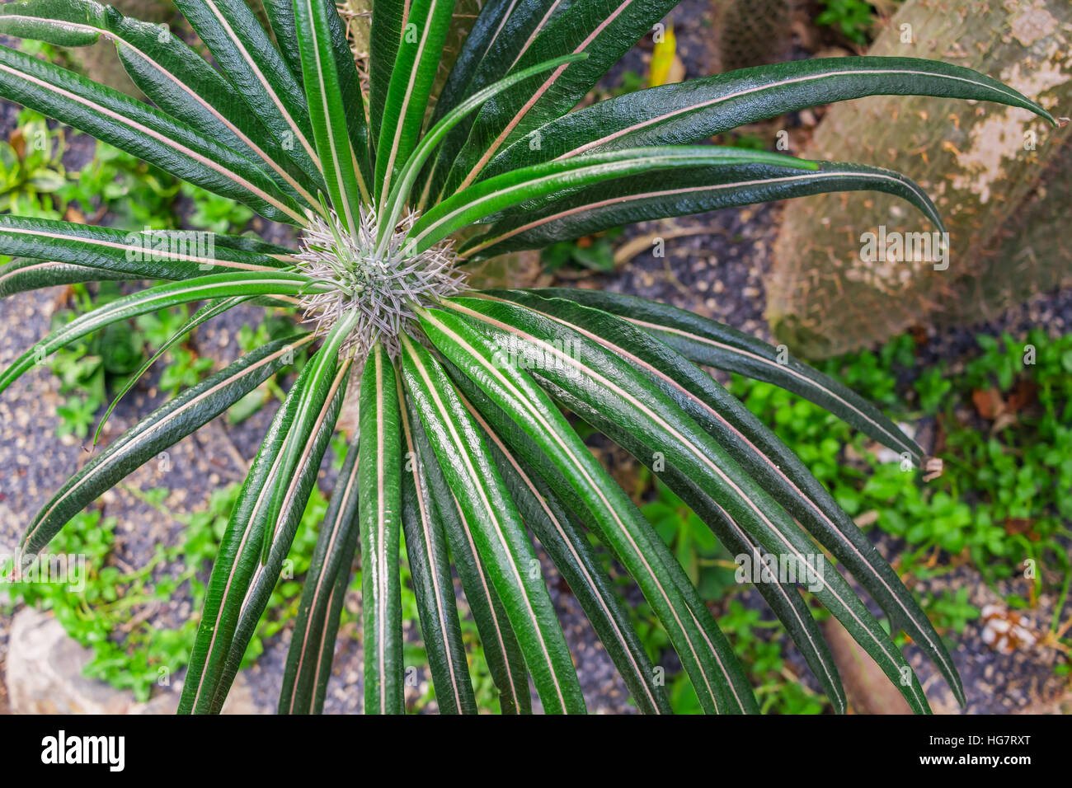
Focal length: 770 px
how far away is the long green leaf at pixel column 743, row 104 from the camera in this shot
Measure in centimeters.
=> 32.3 cm.
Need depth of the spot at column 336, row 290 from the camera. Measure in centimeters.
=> 33.2 cm.
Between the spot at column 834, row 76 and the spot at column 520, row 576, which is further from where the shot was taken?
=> The spot at column 834, row 76.
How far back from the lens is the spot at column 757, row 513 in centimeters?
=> 29.3 cm.
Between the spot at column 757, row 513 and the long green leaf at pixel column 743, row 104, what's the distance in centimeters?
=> 17.1 cm.
